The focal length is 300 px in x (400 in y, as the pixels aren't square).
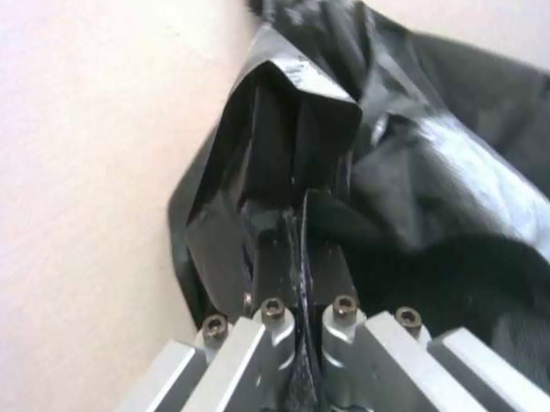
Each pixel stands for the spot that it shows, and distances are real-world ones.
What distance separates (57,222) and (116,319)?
0.210ft

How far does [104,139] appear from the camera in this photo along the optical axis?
0.689ft

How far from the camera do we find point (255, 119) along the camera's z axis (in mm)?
127

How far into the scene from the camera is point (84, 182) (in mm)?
207

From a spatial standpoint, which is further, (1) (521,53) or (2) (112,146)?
(1) (521,53)

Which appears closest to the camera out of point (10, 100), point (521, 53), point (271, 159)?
point (271, 159)

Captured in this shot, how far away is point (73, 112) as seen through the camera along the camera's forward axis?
0.666ft

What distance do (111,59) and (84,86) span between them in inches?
0.91

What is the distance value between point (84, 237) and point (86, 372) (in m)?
0.069

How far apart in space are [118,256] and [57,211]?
0.045 meters

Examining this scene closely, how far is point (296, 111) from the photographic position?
0.406 feet

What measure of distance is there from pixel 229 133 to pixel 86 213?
13.4 cm

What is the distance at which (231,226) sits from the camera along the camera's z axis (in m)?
0.148

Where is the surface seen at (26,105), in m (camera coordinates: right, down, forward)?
(-0.165, -0.050, 0.195)

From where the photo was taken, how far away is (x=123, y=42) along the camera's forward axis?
215 mm

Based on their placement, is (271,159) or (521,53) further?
(521,53)

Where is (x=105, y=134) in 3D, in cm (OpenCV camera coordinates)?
(-11.9, -3.8, 21.0)

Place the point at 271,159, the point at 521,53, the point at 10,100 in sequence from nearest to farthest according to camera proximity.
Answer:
the point at 271,159, the point at 10,100, the point at 521,53

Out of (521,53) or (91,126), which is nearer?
(91,126)

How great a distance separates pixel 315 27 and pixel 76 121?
0.178 metres

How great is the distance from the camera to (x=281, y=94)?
12.4 cm

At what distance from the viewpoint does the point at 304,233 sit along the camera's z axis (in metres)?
0.127

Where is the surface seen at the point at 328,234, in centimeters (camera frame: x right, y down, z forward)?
(2.3, 0.9, 13.3)
